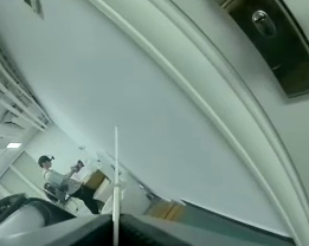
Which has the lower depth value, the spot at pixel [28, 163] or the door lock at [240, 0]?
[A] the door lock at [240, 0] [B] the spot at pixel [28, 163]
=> A
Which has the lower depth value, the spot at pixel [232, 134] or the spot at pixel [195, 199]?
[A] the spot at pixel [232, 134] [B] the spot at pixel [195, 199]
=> A
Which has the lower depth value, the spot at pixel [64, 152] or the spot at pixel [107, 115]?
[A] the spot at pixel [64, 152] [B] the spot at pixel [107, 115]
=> B
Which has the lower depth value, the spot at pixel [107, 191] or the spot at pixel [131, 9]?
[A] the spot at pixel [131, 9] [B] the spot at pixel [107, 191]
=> A
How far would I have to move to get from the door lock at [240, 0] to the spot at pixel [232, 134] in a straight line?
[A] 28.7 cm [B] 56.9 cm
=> A
